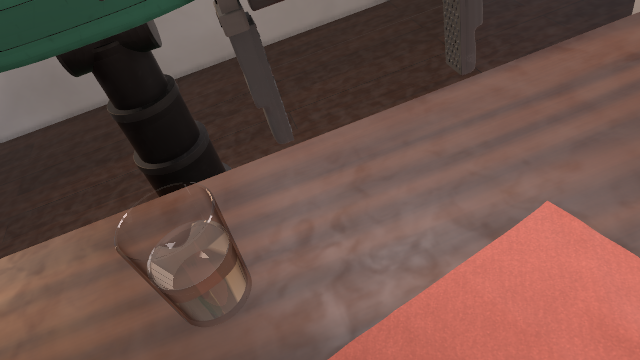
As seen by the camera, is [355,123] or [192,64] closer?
[355,123]

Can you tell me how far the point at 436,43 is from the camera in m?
2.05

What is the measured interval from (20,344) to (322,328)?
10.52 inches

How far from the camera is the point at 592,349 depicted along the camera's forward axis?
284 mm

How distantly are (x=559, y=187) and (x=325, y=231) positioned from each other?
20.0cm

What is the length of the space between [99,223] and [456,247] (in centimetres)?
36.5

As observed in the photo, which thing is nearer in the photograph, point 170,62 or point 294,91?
point 294,91

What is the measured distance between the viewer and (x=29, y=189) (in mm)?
1957

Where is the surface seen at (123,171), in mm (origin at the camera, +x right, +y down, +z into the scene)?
(-812, -35, 1889)

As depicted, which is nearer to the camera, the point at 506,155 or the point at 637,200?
the point at 637,200

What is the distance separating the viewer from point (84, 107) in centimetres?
235.2

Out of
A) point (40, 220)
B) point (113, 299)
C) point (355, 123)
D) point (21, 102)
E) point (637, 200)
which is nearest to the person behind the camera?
point (637, 200)

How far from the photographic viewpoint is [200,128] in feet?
2.83

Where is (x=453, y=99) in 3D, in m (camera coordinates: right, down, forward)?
(0.146, -0.088, 0.500)

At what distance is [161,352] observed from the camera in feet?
1.16

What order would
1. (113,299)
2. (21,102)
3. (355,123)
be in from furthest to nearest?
(21,102)
(355,123)
(113,299)

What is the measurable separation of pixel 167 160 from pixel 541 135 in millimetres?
610

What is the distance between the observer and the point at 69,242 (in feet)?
1.56

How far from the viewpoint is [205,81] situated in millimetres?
2302

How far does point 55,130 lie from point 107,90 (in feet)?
6.10

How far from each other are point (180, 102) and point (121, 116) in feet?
0.33

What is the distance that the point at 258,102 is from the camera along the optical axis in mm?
252

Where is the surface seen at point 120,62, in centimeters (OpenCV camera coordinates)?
(-30.3, -17.8, 69.3)
